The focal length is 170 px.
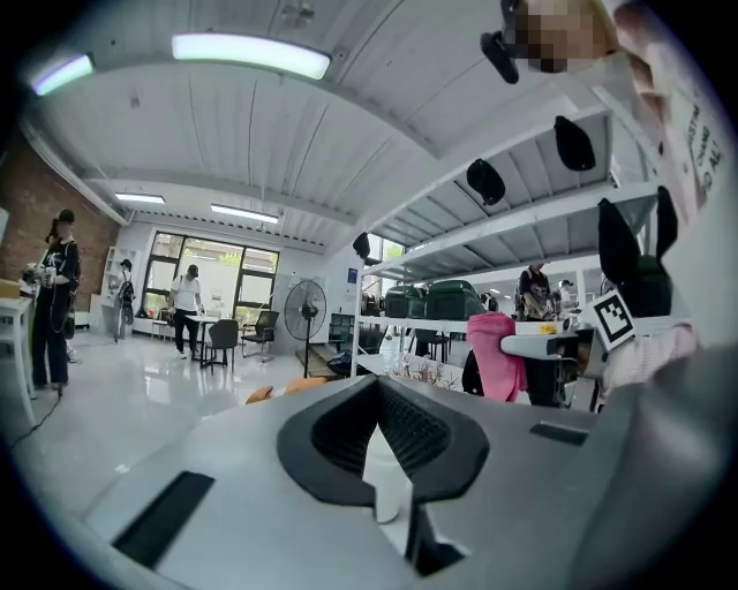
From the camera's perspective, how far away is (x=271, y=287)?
418.5 cm

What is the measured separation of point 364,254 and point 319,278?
3225mm

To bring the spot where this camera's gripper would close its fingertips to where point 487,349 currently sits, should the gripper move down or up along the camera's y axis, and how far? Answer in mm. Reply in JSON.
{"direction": "down", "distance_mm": 34}

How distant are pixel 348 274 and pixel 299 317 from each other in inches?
122.80

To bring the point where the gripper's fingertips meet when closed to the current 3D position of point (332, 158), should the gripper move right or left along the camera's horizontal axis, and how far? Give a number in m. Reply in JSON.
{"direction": "left", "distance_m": 0.511}

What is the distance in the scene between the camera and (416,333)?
2.782 meters

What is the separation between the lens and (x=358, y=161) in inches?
75.08

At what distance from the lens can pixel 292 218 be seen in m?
3.319

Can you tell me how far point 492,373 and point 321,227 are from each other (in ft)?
13.475

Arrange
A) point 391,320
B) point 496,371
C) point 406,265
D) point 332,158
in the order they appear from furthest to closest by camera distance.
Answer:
point 332,158, point 406,265, point 391,320, point 496,371

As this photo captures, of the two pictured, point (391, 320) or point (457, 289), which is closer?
point (457, 289)

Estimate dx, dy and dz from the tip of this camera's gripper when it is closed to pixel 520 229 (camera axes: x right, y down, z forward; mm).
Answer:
(654, -338, 504)

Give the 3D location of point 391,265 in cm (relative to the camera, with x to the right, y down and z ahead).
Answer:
(13.8, -20.2, 124.5)

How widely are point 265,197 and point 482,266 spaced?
3078mm

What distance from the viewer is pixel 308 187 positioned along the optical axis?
2.381 m

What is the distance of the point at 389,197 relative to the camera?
2.415m

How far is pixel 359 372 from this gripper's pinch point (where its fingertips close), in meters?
1.956

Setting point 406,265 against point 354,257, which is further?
point 354,257

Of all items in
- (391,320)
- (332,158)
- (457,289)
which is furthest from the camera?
(332,158)

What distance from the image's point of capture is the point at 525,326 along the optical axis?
19.57 inches

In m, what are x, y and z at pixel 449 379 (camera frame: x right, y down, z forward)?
(0.507, 0.572, 1.029)

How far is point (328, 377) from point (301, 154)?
2.996 meters

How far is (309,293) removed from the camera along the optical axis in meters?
2.259

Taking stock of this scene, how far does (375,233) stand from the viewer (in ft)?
5.561

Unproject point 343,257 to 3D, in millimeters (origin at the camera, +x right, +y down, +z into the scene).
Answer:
(-881, -1081, 5113)

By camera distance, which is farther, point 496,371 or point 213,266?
point 213,266

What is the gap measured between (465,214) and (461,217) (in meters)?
0.046
